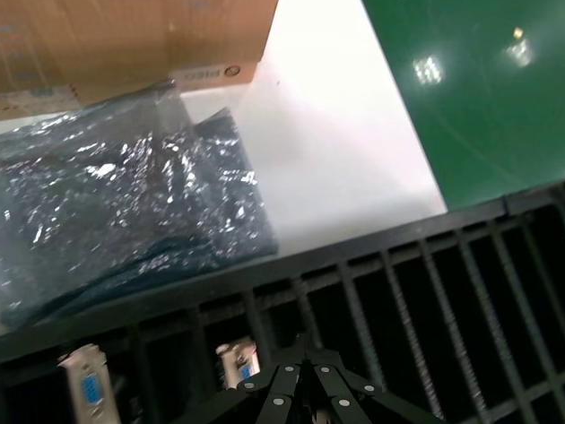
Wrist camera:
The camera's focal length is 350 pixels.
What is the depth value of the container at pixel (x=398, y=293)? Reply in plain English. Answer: Around 0.28m.
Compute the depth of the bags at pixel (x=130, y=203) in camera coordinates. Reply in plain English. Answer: Its depth is about 0.31m.
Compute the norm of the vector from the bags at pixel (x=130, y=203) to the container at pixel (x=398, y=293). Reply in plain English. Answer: Looks like 0.24m.
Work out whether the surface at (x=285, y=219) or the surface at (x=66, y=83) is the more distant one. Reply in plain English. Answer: Looks like the surface at (x=285, y=219).
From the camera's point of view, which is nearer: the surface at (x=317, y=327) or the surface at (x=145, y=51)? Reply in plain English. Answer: The surface at (x=317, y=327) is closest.
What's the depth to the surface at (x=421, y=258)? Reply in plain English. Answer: The surface at (x=421, y=258) sits about 0.30m away.
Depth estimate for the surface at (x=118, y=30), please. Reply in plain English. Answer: Estimated at 0.29m.
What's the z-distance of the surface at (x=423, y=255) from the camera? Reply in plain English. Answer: Roughly 0.30m.
